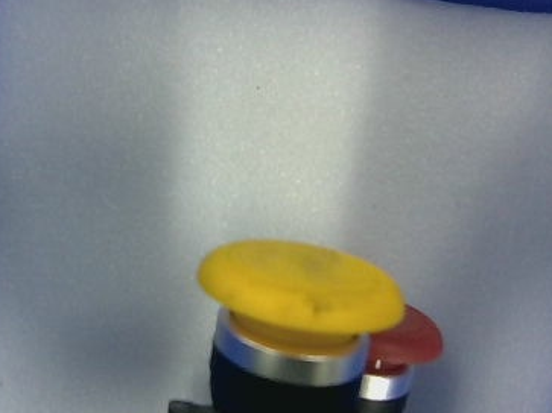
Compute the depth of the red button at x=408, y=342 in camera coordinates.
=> That's 7.1in.
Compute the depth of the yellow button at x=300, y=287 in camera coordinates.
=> That's 5.7in.
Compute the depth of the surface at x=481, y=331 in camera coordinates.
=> That's 8.3in.
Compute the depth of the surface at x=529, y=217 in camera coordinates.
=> That's 8.1in.
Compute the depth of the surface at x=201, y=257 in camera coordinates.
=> That's 7.7in.
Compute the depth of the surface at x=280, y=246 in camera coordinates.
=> That's 6.6in.
